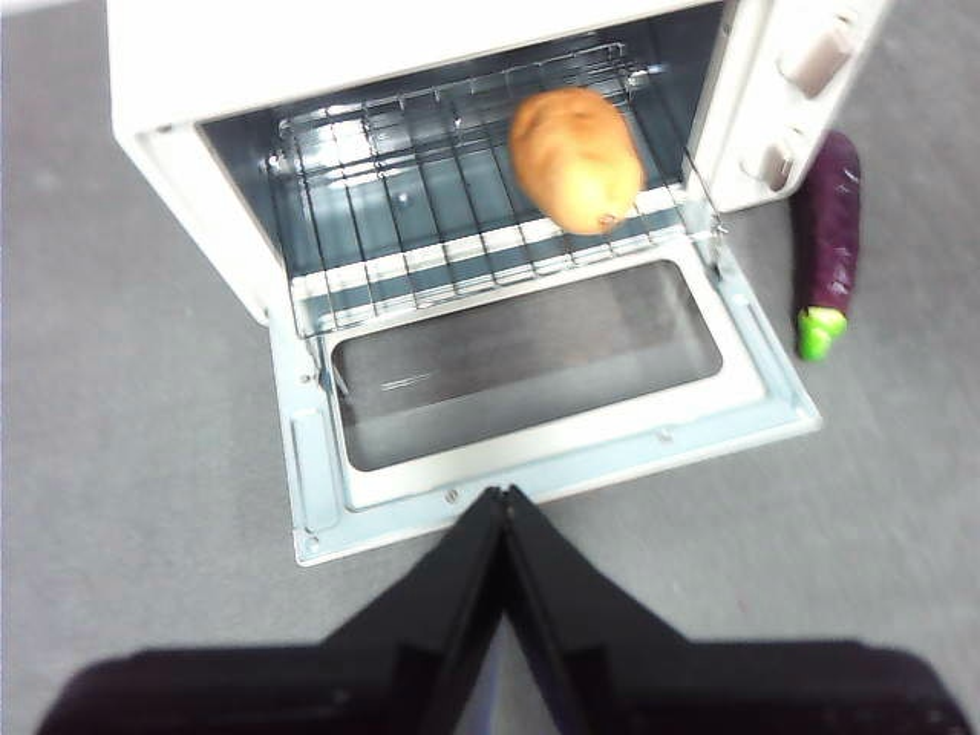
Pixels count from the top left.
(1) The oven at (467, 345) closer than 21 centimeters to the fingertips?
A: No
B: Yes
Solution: A
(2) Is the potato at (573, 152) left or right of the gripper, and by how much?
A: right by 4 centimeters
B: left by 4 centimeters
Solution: A
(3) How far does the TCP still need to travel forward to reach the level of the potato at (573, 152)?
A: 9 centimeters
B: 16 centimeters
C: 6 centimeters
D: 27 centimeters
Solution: D
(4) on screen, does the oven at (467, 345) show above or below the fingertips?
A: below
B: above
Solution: B
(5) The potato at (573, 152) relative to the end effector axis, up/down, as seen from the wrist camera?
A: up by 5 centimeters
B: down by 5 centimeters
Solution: A
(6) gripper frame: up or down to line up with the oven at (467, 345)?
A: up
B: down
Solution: B
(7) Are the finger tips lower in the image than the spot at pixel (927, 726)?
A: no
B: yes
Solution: A
